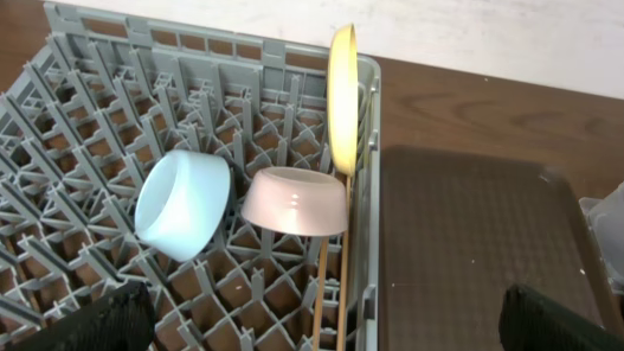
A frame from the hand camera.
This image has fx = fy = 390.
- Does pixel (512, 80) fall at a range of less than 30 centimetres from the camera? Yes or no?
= no
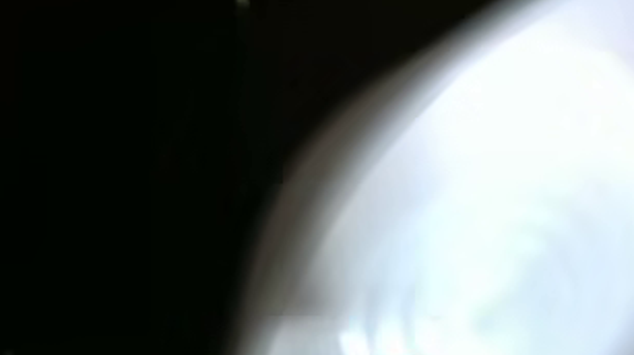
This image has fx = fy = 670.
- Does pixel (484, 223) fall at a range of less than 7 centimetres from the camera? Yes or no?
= no
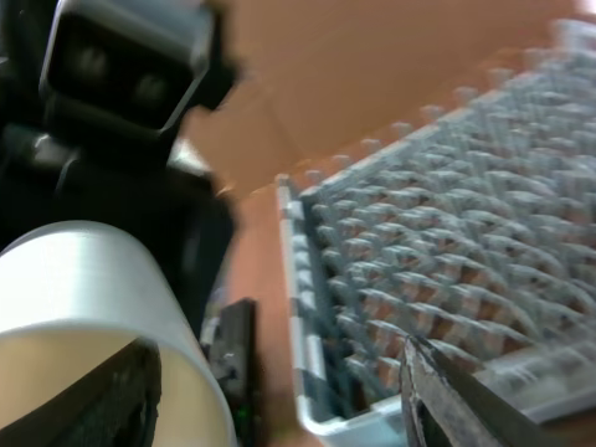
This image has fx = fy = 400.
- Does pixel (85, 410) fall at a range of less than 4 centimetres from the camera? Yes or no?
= no
